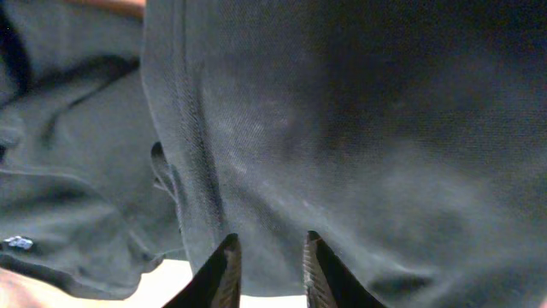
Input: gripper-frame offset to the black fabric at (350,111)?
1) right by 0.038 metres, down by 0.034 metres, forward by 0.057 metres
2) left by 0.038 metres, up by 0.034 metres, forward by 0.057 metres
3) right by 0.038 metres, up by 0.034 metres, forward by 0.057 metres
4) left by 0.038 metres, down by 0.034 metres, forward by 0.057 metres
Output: 3) right by 0.038 metres, up by 0.034 metres, forward by 0.057 metres
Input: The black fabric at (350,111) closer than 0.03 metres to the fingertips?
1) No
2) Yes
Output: 1) No
